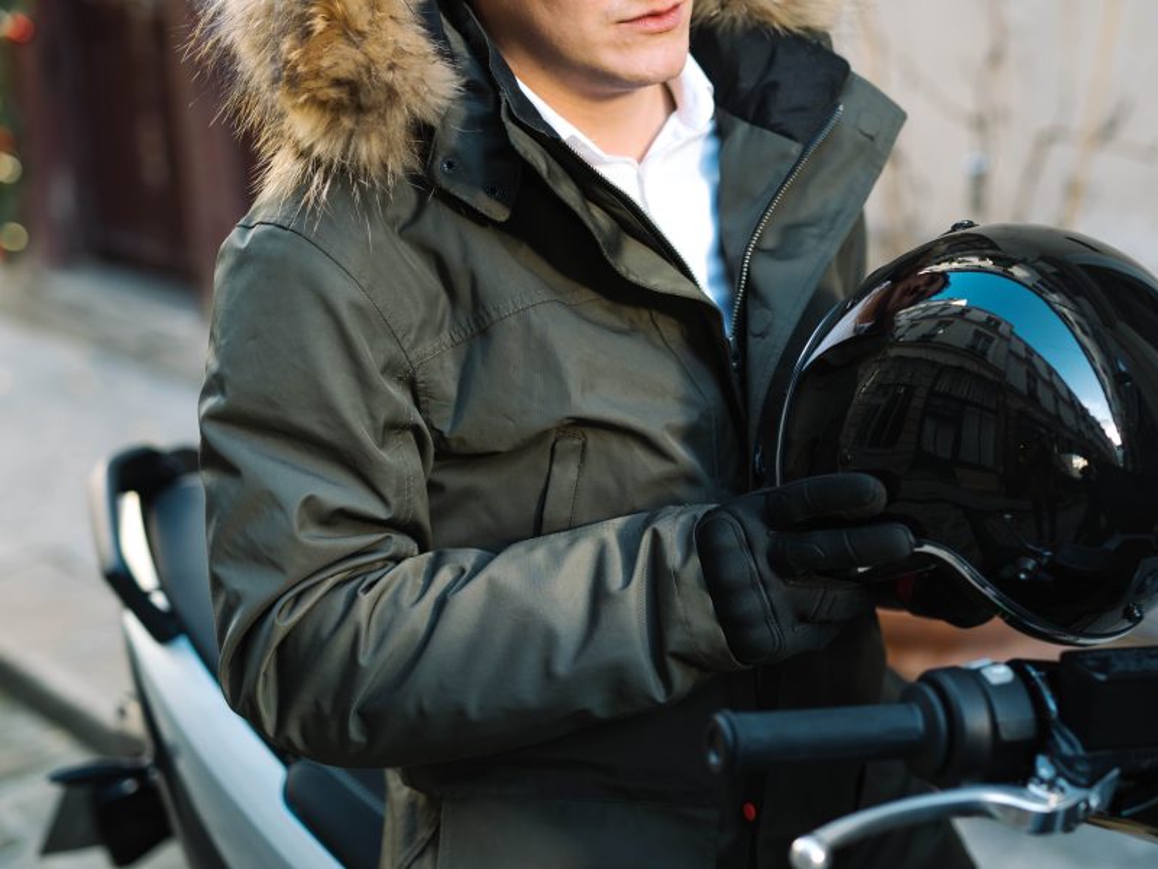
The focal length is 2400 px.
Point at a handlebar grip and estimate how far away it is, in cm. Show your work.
Position in the image: (818, 735)
Endpoints: (708, 740), (931, 723)
Apparent span = √((931 − 708)² + (740 − 723)²) = 224 px
Physical span ≈ 10.9 cm
Distance = focal length × physical span ÷ apparent span = 2400 × 10.9 ÷ 224 = 116.8 cm
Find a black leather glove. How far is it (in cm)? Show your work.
Position in the image: (795, 561)
Endpoints: (720, 619), (885, 494)
Apparent span = √((885 − 720)² + (619 − 494)²) = 207 px
Physical span ≈ 11.5 cm
Distance = focal length × physical span ÷ apparent span = 2400 × 11.5 ÷ 207 = 133.3 cm
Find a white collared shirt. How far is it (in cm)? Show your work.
Position in the image: (672, 177)
Endpoints: (521, 81), (730, 328)
Apparent span = √((730 − 521)² + (328 − 81)²) = 324 px
Physical span ≈ 22.0 cm
Distance = focal length × physical span ÷ apparent span = 2400 × 22.0 ÷ 324 = 163.0 cm
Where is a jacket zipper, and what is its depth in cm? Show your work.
Position in the image: (760, 231)
Endpoints: (731, 367), (841, 103)
Apparent span = √((841 − 731)² + (367 − 103)²) = 286 px
Physical span ≈ 18.3 cm
Distance = focal length × physical span ÷ apparent span = 2400 × 18.3 ÷ 286 = 153.6 cm
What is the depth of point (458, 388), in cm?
144.5
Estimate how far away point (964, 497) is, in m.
1.269
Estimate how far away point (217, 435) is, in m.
1.390
